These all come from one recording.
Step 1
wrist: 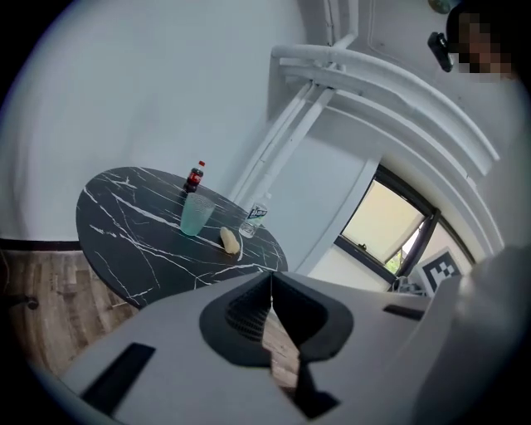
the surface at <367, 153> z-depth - 0.816 m
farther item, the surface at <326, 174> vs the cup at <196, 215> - The surface at <326, 174>
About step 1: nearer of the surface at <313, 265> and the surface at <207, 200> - The surface at <207, 200>
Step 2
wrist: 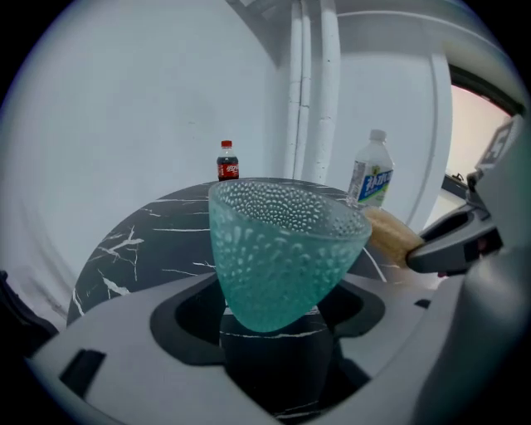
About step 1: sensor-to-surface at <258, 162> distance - 0.920 m
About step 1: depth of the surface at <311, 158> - 0.967 m
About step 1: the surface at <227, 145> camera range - 0.989 m
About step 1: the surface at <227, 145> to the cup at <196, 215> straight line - 0.925 m
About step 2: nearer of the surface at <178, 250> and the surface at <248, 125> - The surface at <178, 250>
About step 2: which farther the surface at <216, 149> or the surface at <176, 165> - The surface at <216, 149>
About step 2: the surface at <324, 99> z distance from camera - 0.432 m
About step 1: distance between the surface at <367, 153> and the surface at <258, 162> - 0.913 m
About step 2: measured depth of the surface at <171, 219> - 0.253 m
